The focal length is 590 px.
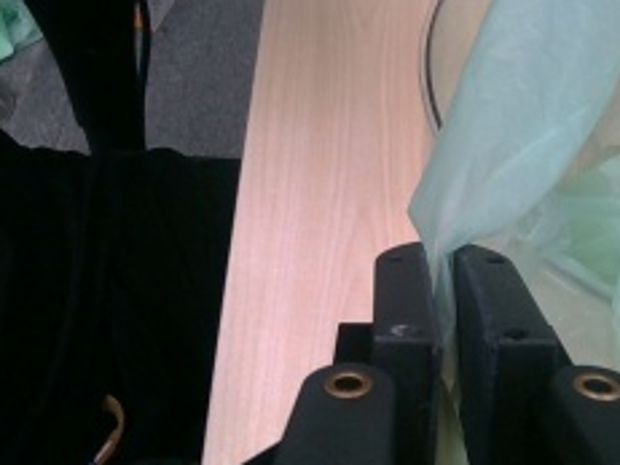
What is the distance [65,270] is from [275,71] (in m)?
0.182

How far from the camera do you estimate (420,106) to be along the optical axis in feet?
1.152

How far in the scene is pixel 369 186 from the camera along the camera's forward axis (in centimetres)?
32.7

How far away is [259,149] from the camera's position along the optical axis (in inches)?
13.49

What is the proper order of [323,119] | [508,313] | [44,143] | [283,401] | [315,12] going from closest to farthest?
1. [508,313]
2. [283,401]
3. [323,119]
4. [315,12]
5. [44,143]

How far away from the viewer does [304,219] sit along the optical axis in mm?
320

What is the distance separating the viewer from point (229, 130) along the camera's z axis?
1.146 m

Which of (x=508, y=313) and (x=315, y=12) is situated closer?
(x=508, y=313)

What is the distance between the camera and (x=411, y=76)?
14.25 inches

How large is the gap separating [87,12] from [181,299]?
9.47 inches

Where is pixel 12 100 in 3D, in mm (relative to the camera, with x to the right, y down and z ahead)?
(-582, -259, 1233)

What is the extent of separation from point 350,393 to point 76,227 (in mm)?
375

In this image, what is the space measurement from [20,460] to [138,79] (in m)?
0.358

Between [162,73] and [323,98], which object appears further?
[162,73]

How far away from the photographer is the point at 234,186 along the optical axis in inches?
18.20

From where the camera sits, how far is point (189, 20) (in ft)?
4.197

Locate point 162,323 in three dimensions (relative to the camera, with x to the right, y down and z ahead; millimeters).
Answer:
(-98, 62, 407)
